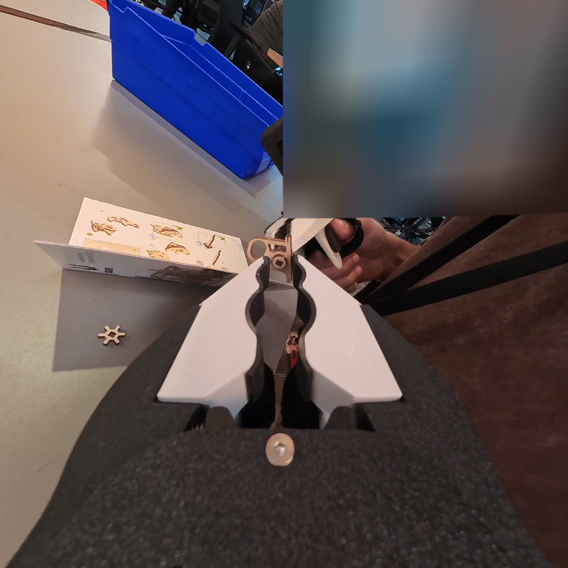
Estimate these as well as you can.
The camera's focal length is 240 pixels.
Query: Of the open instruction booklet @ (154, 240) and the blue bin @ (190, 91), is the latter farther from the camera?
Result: Yes
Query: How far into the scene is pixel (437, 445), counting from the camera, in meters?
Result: 0.054m
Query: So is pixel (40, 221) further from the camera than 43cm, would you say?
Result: No
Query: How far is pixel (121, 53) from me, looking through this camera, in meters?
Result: 0.369m
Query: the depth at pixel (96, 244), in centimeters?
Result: 20.7cm
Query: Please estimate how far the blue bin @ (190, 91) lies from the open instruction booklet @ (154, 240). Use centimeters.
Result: 28.4cm
